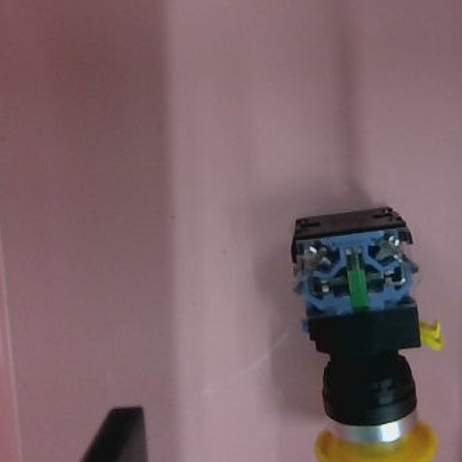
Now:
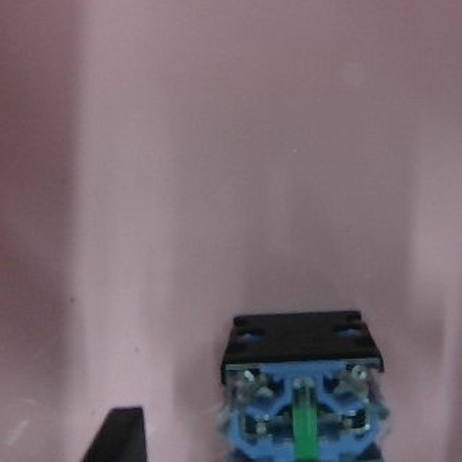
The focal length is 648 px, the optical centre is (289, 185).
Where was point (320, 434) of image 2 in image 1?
[369, 288]
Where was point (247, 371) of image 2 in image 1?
[311, 247]
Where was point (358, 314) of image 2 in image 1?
[389, 209]
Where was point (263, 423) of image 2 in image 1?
[326, 285]
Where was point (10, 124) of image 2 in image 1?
[119, 86]
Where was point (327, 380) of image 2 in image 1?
[371, 247]
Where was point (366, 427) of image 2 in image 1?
[402, 280]
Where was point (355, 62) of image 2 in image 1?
[371, 15]
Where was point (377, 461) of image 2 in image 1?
[413, 304]
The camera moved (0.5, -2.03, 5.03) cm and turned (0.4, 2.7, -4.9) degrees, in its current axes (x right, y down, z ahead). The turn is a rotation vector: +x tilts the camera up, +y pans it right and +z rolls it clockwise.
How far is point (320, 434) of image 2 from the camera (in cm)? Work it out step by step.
Match in image 1: (369, 288)
Lens distortion: small
Corrected for the turn = (369, 288) rotated by (-0.4, -2.7, 4.9) degrees = (329, 297)
Shift in y = 297 − 434 = -137 px
Pixels from centre = 297 − 185 = 112 px
Depth = (focal length × move down − pixels from centre × move ahead) / shift = (648 × (-2.03) − 112 × 5.03) / (-137) = (-1315.44 − 563.36) / (-137) = -1878.8 / (-137) = 13.7 cm
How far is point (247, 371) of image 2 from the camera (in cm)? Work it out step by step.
Match in image 1: (311, 247)
Lens distortion: small
Corrected for the turn = (311, 247) rotated by (-0.4, -2.7, 4.9) degrees = (275, 252)
Shift in y = 252 − 371 = -119 px
Pixels from centre = 252 − 185 = 67 px
Depth = (focal length × move down − pixels from centre × move ahead) / shift = (648 × (-2.03) − 67 × 5.03) / (-119) = (-1315.44 − 337.01) / (-119) = -1652.45 / (-119) = 13.9 cm
